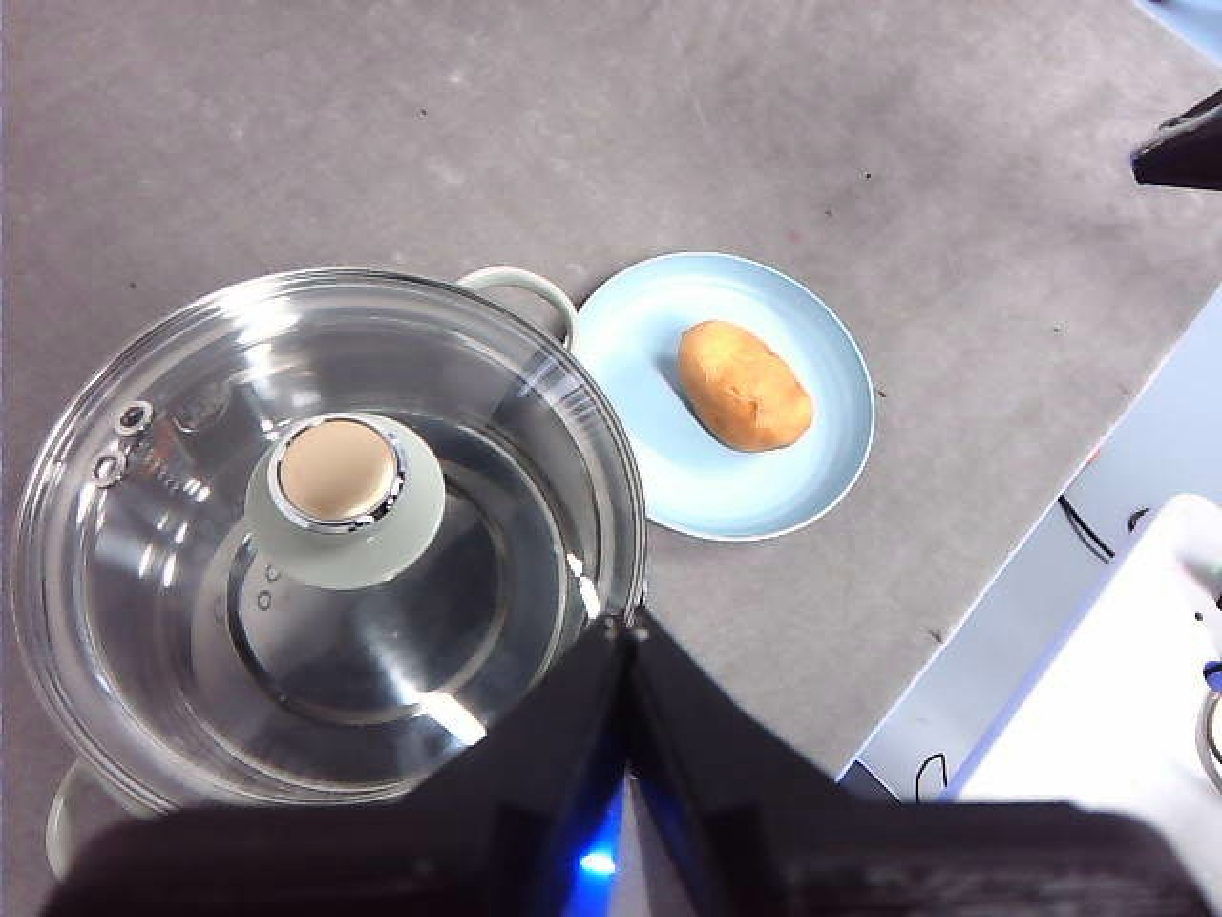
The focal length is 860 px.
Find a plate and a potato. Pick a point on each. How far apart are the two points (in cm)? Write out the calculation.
Plate: pixel (715, 491), depth ≈ 53.6 cm
Potato: pixel (745, 392), depth ≈ 50.3 cm
Difference in the image plane ≈ 6.1 cm
Depth difference = 53.6 − 50.3 = 3.3 cm
Total distance = √(difference in the image plane² + depth difference²) = √(6.1² + 3.3²) = 6.9 cm
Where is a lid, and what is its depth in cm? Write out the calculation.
Pixel: (337, 507)
Opposite edges: (56, 714), (568, 357)
Size in pixels = √((568 − 56)² + (714 − 357)²) = 624 px
Actual size ≈ 24.2 cm
Distance = focal length × actual size ÷ size in pixels = 860 × 24.2 ÷ 624 = 33.4 cm
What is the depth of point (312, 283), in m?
0.385
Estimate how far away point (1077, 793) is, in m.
0.590
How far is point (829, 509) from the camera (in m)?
0.546
